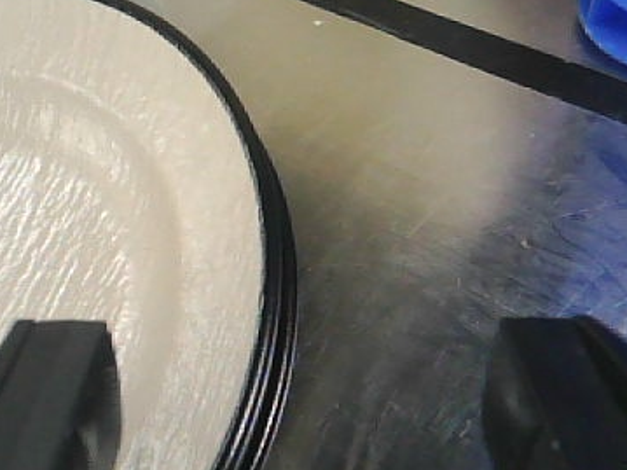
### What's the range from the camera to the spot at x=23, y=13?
Roughly 29 cm.

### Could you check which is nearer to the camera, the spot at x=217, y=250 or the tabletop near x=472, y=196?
The spot at x=217, y=250.

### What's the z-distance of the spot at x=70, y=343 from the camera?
Roughly 10 cm.

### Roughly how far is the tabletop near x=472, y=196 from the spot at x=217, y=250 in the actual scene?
Roughly 9 cm.

